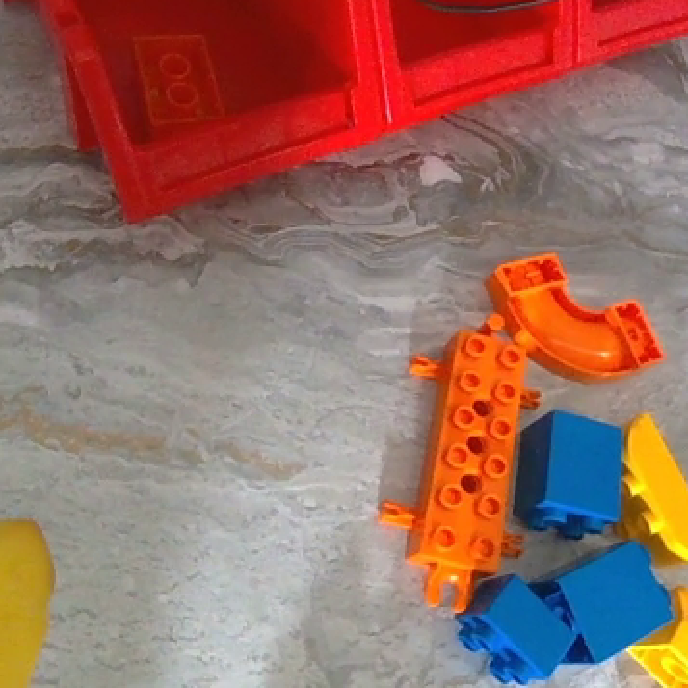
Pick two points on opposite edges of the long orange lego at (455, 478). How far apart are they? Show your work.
Physical size ≈ 10.9 cm
Edge pixels: (440, 603), (475, 330)
Size in the image = √((475 − 440)² + (603 − 330)²) = 275 px
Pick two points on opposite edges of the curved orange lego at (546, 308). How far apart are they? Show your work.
Physical size ≈ 8.0 cm
Edge pixels: (492, 277), (644, 365)
Size in the image = √((644 − 492)² + (365 − 277)²) = 176 px
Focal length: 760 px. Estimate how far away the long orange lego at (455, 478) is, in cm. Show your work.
Distance from the camera = focal length × physical size / size in the image = 760 × 10.9 / 275 = 30.1 cm
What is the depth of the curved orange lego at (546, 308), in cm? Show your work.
Distance from the camera = focal length × physical size / size in the image = 760 × 8.0 / 176 = 34.5 cm
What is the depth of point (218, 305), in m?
0.318
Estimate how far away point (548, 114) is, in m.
0.423
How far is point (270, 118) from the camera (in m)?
0.312
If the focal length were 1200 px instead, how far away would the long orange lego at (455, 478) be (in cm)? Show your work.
Distance from the camera = focal length × physical size / size in the image = 1200 × 10.9 / 275 = 47.6 cm
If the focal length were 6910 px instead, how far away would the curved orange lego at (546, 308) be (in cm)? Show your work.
Distance from the camera = focal length × physical size / size in the image = 6910 × 8.0 / 176 = 314.1 cm
